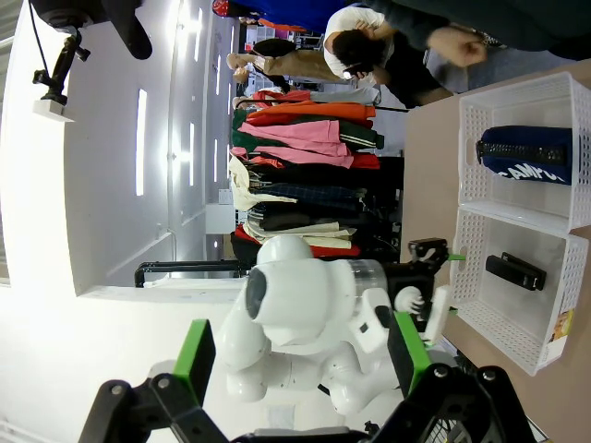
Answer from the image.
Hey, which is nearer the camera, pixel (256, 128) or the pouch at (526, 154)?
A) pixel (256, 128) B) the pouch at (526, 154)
B

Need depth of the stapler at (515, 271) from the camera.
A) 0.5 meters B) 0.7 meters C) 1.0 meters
A

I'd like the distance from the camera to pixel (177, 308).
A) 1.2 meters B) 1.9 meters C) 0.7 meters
B

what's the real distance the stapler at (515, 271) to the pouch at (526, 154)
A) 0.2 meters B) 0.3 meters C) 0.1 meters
A

